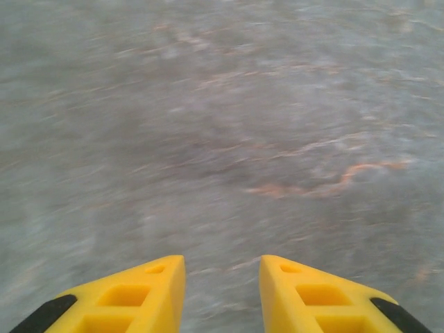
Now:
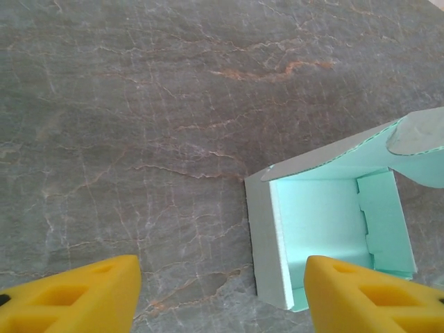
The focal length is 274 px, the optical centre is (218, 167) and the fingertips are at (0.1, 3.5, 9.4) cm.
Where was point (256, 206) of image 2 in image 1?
out of view
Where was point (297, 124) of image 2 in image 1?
[348, 255]
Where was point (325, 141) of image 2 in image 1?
[384, 277]
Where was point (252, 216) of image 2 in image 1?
out of view
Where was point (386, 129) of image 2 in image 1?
out of view
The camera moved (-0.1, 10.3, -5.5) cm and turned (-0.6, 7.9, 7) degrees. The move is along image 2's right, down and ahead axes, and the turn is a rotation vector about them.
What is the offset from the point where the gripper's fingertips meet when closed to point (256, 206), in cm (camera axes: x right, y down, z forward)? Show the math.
Match in image 1: out of view, so can't triangulate
Estimated depth ≈ 22.4 cm
Right of the camera = (x − centre x) × depth ÷ focal length = (256 − 218) × 22.4 ÷ 274 = 3.1 cm
Down from the camera = (y − centre y) × depth ÷ focal length = (206 − 167) × 22.4 ÷ 274 = 3.2 cm
From the fingertips = (right, down, depth) − fingertips = (3.1, 3.2, 22.4) − (0.1, 3.5, 9.4) = (3.0, -0.3, 13.0) cm
Between the fingers? no
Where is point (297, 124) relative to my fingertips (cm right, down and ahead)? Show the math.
Match in image 1: (348, 255)
Lens distortion: small
Corrected for the turn = (348, 255) rotated by (0.6, -7.9, -7) degrees = (313, 234)
Disparity in y = 234 − 124 = 110 px
Pixels from centre = 234 − 167 = 67 px
Depth = (focal length × move down − pixels from centre × move ahead) ÷ disparity = (274 × 10.3 − 67 × (-5.5)) ÷ 110 = (2822.2 − (-368.5)) ÷ 110 = 3190.7 ÷ 110 = 29.0 cm
Right of the camera = (x − centre x) × depth ÷ focal length = (297 − 218) × 29.0 ÷ 274 = 8.4 cm
Down from the camera = (y − centre y) × depth ÷ focal length = (124 − 167) × 29.0 ÷ 274 = -4.6 cm
From the fingertips = (right, down, depth) − fingertips = (8.4, -4.6, 29.0) − (0.1, 3.5, 9.4) = (8.3, -8.1, 19.6) cm
Between the fingers? no
